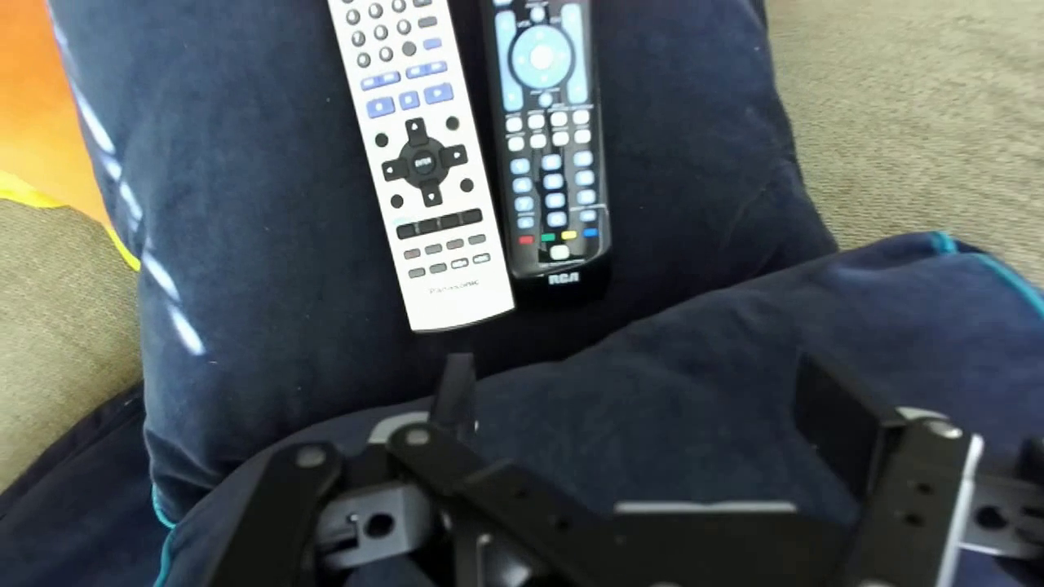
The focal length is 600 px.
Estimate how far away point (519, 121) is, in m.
0.26
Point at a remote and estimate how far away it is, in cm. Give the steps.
Location: (396, 39)
Edge pixels: (371, 169), (478, 142)
Span in pixels = sqrt((478 - 371)^2 + (169 - 142)^2) = 110 px
Physical span ≈ 4.9 cm
Depth = focal length * physical span / span in pixels = 600 * 4.9 / 110 = 26.7 cm
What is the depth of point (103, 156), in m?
0.30
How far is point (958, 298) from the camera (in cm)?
18.2
